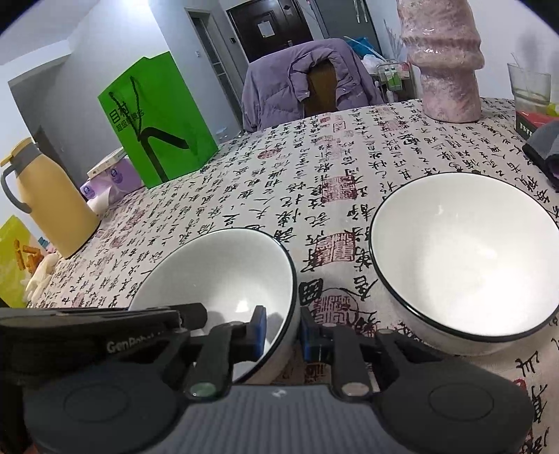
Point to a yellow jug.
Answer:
(52, 203)

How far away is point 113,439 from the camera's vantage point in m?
0.033

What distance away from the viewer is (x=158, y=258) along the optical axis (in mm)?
312

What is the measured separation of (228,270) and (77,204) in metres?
0.568

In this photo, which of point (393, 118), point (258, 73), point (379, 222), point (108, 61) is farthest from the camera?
point (108, 61)

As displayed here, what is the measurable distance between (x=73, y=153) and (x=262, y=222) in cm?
444.0

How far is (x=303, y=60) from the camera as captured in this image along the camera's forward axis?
857 mm

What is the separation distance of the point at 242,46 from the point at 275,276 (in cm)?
505.0

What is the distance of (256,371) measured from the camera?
9.5 cm

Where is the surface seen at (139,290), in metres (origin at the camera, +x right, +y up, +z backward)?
(-0.094, -0.025, -0.154)

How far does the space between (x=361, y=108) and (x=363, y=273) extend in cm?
44.1

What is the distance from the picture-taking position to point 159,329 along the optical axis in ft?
0.344

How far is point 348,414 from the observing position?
0.156 ft

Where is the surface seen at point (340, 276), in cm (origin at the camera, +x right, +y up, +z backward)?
(4.5, -1.8, -19.3)

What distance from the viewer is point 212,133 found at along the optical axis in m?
2.681

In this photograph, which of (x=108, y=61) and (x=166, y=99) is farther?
(x=108, y=61)

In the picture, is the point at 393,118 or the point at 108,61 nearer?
the point at 393,118

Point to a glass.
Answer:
[529,87]

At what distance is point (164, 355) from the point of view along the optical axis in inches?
2.78
